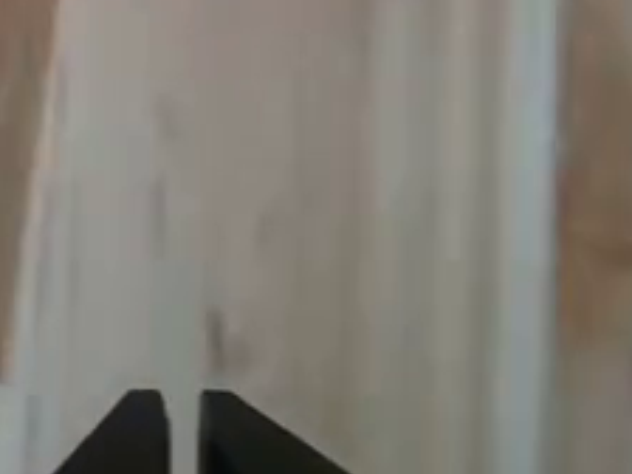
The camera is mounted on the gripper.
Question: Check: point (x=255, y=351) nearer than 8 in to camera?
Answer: yes

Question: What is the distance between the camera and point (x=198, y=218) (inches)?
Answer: 6.2

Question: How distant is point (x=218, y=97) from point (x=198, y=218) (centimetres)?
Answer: 2.2

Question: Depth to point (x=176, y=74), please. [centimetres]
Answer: 16.4

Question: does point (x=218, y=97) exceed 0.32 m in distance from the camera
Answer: no

